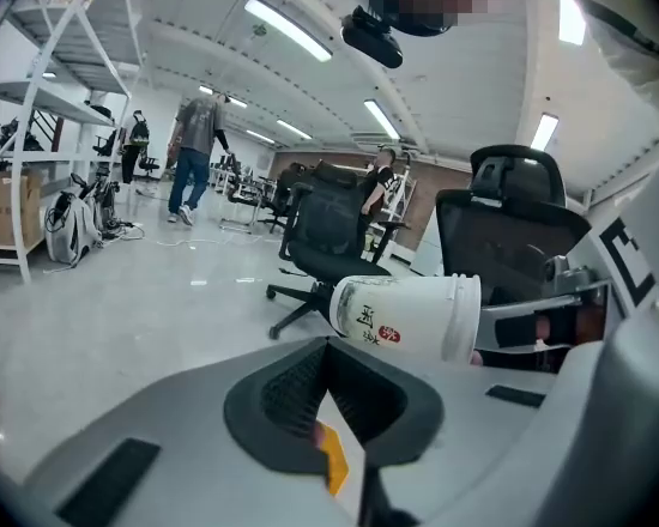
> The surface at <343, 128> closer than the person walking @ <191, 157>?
no
